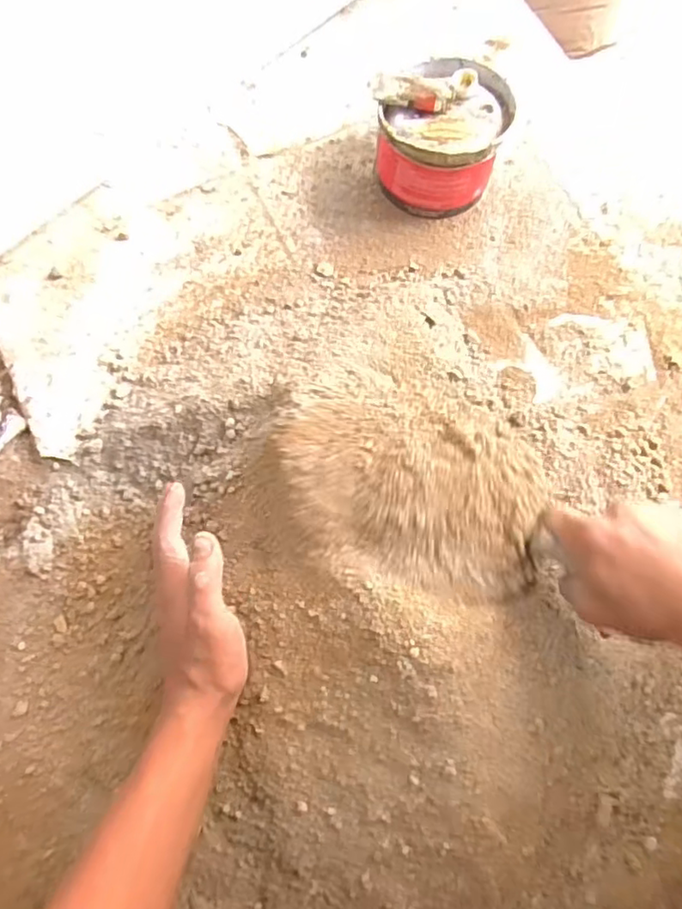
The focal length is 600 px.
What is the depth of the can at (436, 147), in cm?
60.6
